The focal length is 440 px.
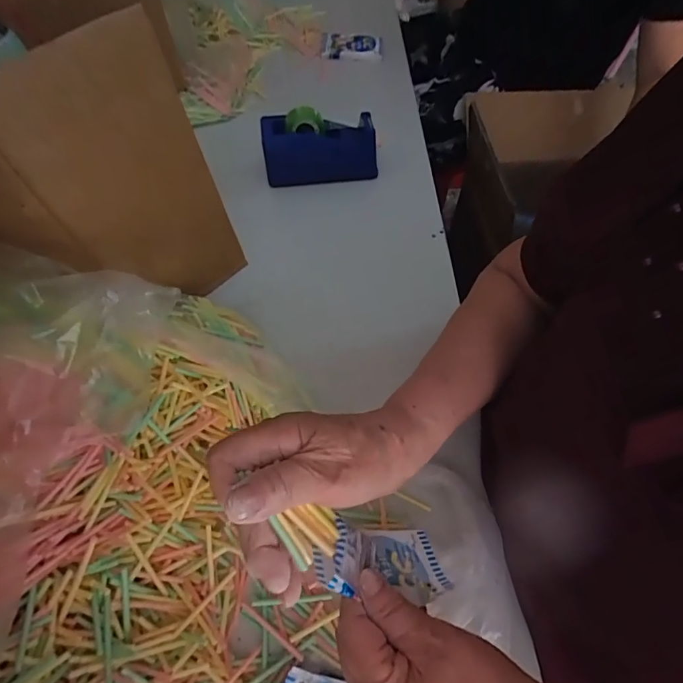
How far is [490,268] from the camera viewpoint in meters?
0.41

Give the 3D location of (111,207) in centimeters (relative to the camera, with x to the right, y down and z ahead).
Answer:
(-18.3, -10.6, 36.6)

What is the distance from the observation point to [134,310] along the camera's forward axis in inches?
13.27

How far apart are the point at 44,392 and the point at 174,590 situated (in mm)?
177

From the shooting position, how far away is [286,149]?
1.855 feet

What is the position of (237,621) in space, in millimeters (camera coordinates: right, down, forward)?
(-81, 219, 342)

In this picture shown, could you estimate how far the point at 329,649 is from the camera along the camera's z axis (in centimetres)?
32.6

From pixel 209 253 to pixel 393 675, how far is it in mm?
377

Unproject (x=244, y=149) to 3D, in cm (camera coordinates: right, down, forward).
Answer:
(-13.5, -27.1, 64.0)

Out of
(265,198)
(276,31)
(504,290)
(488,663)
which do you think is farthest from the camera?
(276,31)

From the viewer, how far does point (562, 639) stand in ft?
0.89

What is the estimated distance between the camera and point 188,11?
2.512 feet

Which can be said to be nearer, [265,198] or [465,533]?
[465,533]

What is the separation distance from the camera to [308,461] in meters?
0.24

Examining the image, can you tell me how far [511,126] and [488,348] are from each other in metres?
0.63

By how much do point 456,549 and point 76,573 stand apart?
0.28 meters

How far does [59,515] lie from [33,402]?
0.09m

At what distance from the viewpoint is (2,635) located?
0.28 metres

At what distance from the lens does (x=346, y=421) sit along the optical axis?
25.4 centimetres

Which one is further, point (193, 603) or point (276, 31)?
point (276, 31)

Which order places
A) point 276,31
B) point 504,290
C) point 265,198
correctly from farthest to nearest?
point 276,31, point 265,198, point 504,290

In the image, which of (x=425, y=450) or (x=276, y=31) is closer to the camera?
(x=425, y=450)

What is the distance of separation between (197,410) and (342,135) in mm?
394
